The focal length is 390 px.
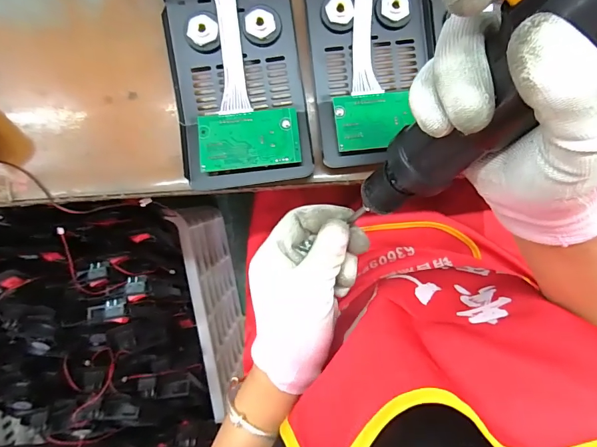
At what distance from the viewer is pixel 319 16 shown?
11.55 inches

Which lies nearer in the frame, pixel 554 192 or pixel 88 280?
pixel 554 192

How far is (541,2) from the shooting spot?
116 millimetres

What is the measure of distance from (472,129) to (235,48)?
0.718ft

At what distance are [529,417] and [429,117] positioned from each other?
0.528 ft

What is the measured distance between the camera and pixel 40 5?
31.3 cm

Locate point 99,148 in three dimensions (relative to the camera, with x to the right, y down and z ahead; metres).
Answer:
(-0.158, -0.063, 0.327)

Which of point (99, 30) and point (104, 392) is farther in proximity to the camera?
point (104, 392)

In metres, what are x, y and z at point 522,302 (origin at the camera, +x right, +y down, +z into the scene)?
(0.165, 0.057, 0.274)

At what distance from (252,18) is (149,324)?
605 millimetres

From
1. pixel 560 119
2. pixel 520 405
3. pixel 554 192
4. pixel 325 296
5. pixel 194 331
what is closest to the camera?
pixel 560 119

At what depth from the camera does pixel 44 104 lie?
319mm

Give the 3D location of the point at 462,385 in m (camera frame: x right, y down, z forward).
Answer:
(0.092, 0.090, 0.216)

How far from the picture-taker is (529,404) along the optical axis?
19.9cm

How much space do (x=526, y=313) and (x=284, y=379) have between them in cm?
17.3

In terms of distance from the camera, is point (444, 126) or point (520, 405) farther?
point (520, 405)

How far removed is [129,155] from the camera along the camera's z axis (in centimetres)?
33.1

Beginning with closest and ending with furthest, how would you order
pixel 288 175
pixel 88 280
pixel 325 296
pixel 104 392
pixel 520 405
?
pixel 520 405 < pixel 325 296 < pixel 288 175 < pixel 88 280 < pixel 104 392

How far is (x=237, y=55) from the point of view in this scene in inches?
11.69

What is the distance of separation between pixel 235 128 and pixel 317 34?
3.90 inches

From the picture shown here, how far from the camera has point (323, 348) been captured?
27.6cm

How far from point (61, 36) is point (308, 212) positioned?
0.238 metres

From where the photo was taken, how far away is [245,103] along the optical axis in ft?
0.989
